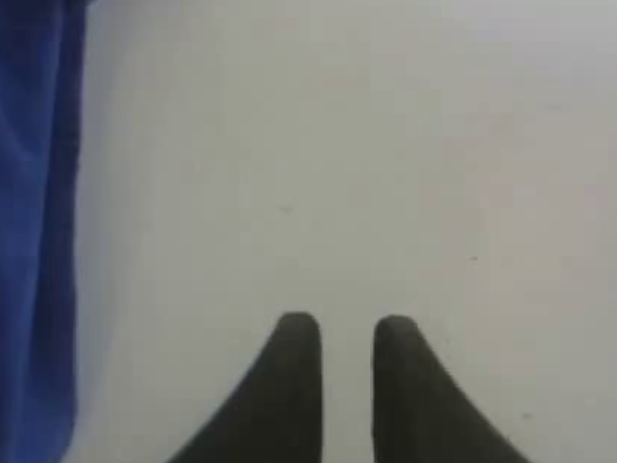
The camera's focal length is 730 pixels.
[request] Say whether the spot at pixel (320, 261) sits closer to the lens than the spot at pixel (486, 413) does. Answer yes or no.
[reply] Yes.
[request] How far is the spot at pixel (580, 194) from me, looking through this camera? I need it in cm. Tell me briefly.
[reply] Its depth is about 31.8 cm.
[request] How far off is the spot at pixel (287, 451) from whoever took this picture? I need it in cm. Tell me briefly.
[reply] Approximately 8.0 cm.
